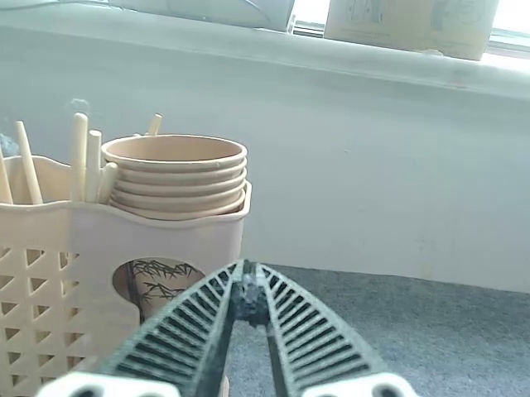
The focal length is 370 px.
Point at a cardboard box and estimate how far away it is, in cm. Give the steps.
Location: (406, 21)
Edges: (325, 30), (491, 30)
Size in the image = 491 - 325 = 166 px
Real size ≈ 17.8 cm
Distance from the camera = focal length × real size / size in the image = 370 × 17.8 / 166 = 39.7 cm
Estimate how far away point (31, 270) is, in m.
0.18
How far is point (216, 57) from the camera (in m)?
0.41
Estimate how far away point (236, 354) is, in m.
0.32
